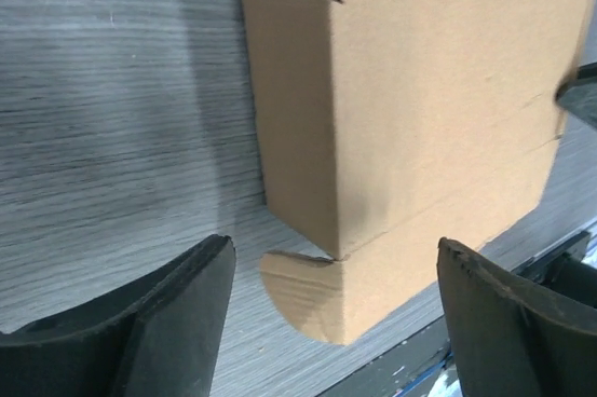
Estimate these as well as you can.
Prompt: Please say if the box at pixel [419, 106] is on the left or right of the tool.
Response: right

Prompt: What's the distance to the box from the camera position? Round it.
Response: 16 centimeters

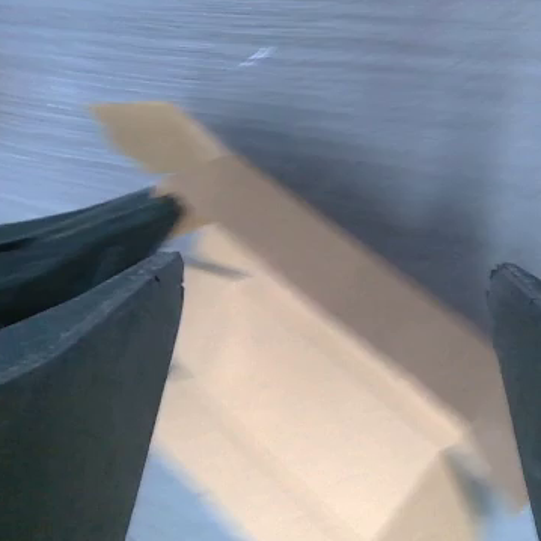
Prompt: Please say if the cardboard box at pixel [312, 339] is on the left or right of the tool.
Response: left

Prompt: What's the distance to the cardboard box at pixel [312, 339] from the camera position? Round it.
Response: 39 centimeters

